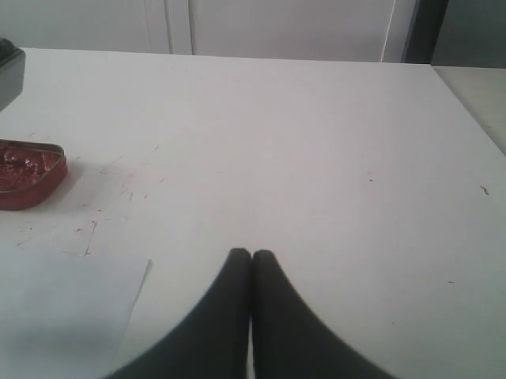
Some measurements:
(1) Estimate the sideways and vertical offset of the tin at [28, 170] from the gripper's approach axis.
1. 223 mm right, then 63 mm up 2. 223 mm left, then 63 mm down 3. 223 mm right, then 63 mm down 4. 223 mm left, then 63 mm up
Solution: 2
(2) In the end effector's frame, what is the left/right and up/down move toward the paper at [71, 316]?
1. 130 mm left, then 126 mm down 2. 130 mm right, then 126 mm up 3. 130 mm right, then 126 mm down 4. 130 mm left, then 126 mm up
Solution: 1
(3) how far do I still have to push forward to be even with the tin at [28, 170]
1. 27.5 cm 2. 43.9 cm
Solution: 1
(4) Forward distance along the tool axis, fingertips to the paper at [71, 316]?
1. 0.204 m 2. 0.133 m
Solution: 2
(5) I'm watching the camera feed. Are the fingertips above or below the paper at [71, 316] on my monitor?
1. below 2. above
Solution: 2
